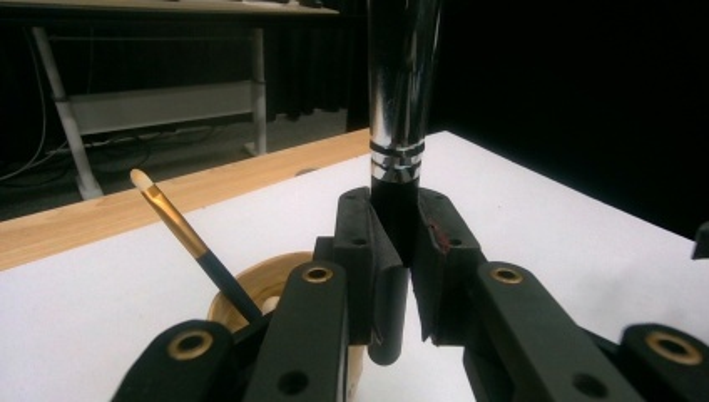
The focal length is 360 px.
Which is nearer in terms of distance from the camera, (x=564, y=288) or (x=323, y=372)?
(x=323, y=372)

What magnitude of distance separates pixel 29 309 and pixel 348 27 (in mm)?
1218

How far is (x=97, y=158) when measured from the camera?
1667mm

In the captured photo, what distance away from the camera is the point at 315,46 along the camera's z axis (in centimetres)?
215.7

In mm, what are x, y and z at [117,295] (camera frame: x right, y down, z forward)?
(-166, 65, 251)

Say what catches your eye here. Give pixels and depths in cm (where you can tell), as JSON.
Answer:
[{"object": "thin brush", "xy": [188, 240], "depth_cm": 15.3}, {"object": "cup", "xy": [251, 290]}, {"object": "large brush", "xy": [400, 92], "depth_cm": 7.5}]

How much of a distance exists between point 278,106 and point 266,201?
6.373 feet

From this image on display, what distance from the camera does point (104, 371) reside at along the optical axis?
20.8cm

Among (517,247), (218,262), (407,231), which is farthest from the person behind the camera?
(517,247)

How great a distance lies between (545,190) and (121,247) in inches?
18.25

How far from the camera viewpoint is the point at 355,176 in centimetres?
43.0

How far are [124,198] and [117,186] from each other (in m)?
1.37

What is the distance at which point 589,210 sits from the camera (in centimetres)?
42.8

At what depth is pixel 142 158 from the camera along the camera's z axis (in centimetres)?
172.2

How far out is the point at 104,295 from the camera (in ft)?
0.82

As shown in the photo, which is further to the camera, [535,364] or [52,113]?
[52,113]

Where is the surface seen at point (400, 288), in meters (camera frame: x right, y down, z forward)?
(0.011, 0.022, 0.090)

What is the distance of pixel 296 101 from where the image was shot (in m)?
2.26
